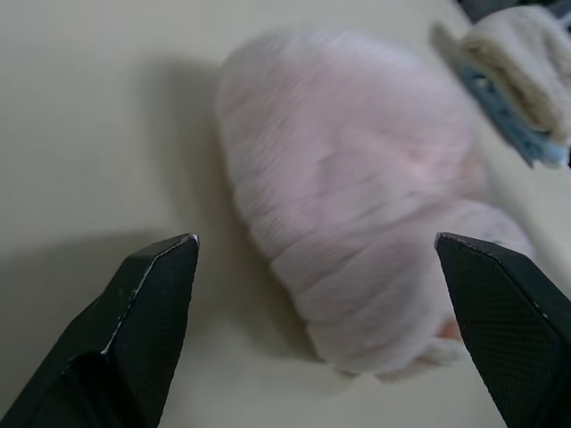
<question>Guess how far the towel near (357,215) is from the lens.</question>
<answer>0.113m.</answer>
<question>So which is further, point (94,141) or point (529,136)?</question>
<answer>Point (529,136).</answer>
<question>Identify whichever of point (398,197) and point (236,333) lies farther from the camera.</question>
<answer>Point (398,197).</answer>
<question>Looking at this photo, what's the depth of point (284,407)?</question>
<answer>0.106m.</answer>
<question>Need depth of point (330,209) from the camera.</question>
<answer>0.111m.</answer>
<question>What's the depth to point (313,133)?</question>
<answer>0.113m.</answer>
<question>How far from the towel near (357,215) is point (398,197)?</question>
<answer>0.024m.</answer>
